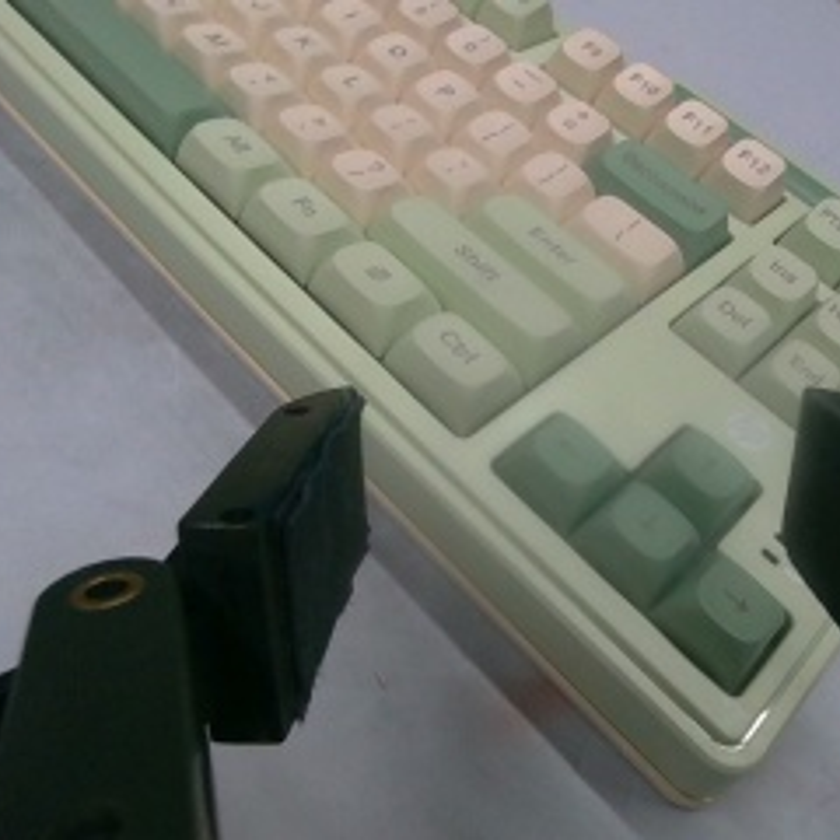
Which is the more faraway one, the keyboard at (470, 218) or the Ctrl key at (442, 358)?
the keyboard
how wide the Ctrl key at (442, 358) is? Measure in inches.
approx. 0.9 in
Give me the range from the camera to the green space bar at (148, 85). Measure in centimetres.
approx. 17.0 cm
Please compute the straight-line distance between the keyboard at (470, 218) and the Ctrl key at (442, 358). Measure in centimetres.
approx. 4.4 cm
